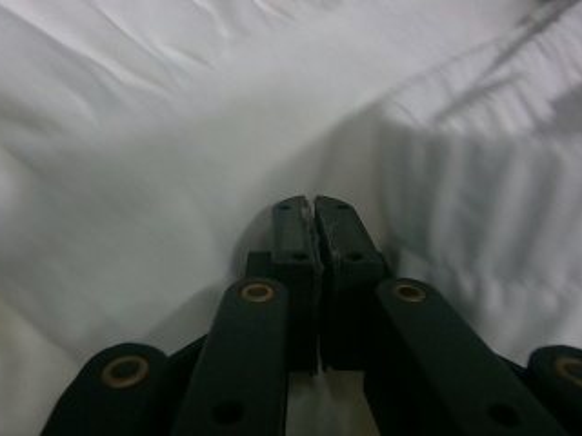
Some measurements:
(1) Need to know the nearer one: point (275, 346) or point (20, 371).
Solution: Point (275, 346)
(2) How far is the cloth at (113, 137) from where the picture was taken? Roughly is fine. Spell it out.
Solution: Fourteen centimetres
(3) Tell me how far into the scene point (239, 39) sits, measured from the camera. Roughly is fine. Spell it out.
Solution: Seventeen centimetres
(4) depth of point (402, 131)
Roughly is fine. Spell it out.
Solution: Sixteen centimetres
(5) whats closer to the camera point (471, 346) or point (328, 242)
Solution: Point (471, 346)
